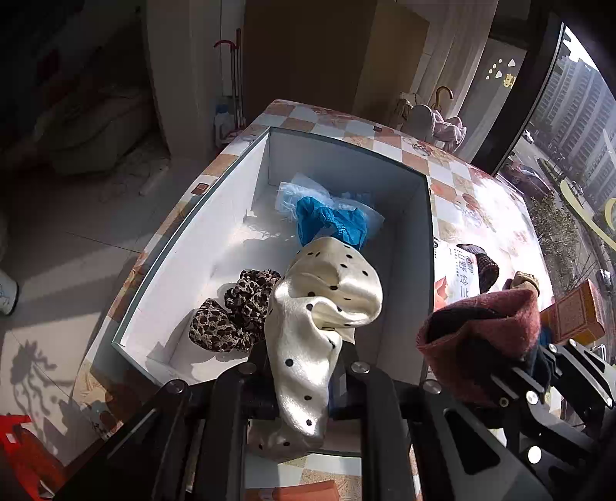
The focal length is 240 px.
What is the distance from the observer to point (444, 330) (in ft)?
0.321

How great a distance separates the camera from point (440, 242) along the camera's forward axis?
234 mm

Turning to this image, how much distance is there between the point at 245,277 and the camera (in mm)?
223

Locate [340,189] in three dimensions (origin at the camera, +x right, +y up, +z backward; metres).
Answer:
(0.050, 0.097, -0.300)

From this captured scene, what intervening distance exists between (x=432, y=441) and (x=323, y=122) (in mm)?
555

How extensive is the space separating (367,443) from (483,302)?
0.275 ft

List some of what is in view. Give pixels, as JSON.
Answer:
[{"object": "orange box", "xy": [573, 318]}]

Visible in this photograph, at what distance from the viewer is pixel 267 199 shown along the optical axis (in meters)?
0.318

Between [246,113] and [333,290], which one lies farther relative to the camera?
[246,113]

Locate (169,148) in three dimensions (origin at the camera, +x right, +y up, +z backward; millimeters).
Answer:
(-802, 697, -1154)

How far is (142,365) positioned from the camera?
11.2 cm

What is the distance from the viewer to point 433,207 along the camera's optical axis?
36.3 centimetres

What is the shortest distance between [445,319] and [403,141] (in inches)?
20.11

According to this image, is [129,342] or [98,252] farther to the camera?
[98,252]

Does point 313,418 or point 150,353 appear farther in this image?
point 150,353

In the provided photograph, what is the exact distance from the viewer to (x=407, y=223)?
26.9cm

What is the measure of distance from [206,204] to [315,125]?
0.381 m

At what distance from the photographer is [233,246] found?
0.275 m
